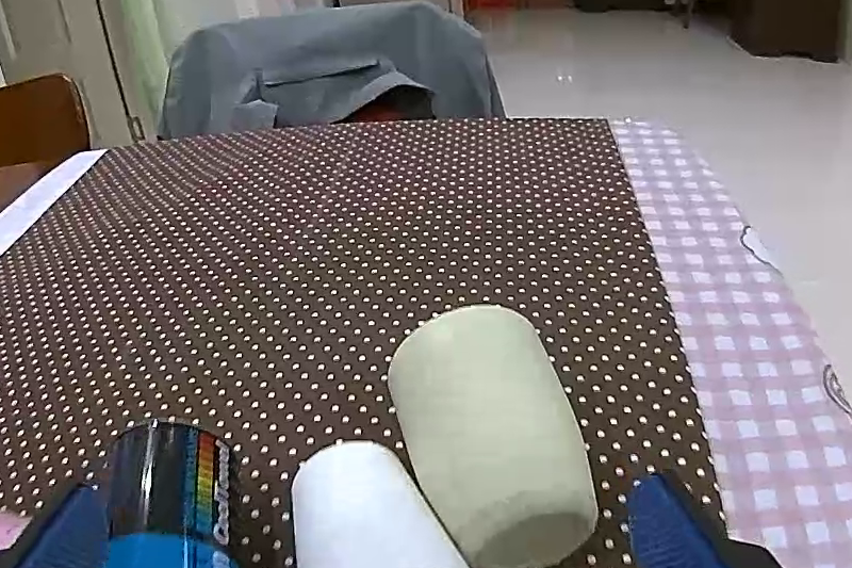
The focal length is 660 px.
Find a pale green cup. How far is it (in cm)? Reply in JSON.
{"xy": [493, 438], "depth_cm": 25.2}
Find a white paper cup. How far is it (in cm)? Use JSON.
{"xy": [381, 566], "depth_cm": 20.8}
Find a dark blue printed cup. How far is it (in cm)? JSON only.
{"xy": [168, 566], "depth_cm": 22.5}
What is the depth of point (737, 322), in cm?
37.8
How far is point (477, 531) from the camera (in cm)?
23.4
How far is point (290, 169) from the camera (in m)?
0.642
